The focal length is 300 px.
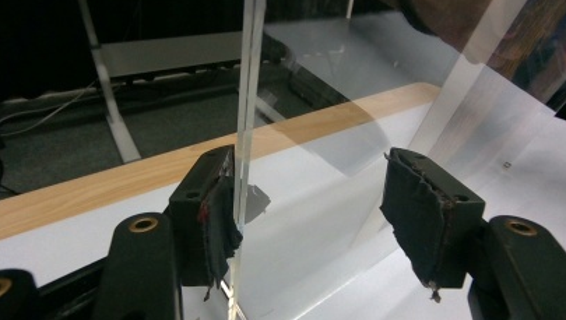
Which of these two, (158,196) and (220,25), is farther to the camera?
(220,25)

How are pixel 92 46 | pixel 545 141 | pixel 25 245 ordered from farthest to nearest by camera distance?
pixel 92 46 > pixel 545 141 > pixel 25 245

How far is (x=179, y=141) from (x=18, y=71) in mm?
957

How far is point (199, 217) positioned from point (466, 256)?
65mm

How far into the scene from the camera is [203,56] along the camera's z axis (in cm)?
174.2

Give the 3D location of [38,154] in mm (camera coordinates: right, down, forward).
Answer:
(-1070, -24, 1317)

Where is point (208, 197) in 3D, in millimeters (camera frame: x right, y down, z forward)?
(-18, 9, 75)

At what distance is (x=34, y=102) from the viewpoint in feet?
5.450

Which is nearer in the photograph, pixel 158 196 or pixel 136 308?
pixel 136 308

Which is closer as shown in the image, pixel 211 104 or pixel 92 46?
pixel 92 46

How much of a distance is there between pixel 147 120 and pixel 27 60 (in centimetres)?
68.4

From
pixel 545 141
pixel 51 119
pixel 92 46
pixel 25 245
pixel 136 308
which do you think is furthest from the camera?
pixel 51 119

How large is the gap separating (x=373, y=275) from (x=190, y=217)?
0.178 metres

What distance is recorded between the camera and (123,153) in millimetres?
1317

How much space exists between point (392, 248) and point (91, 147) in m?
1.505

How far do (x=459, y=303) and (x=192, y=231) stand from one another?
203 mm

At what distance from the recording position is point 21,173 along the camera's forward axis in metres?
1.209

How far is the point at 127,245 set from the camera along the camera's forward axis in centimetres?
6.1

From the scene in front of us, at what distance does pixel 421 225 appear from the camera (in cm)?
8.1

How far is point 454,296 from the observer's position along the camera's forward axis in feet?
0.668

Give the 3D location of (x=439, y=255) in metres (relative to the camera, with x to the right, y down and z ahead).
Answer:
(0.038, 0.023, 0.073)

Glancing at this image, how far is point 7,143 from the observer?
1361mm

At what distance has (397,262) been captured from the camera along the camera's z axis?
0.223 meters
